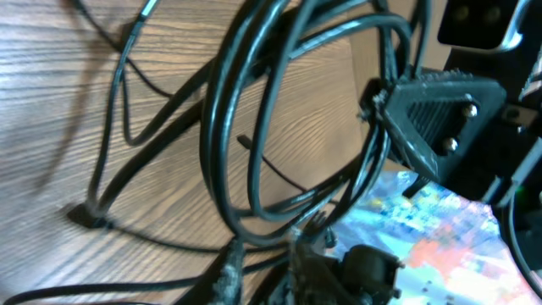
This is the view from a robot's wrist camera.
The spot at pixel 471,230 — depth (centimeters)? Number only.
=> 84
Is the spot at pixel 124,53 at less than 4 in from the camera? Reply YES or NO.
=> NO
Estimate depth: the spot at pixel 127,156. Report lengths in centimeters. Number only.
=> 25
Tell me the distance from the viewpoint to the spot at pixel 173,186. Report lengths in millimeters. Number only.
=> 285
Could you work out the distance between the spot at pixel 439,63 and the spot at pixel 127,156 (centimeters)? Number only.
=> 78
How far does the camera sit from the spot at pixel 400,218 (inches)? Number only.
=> 37
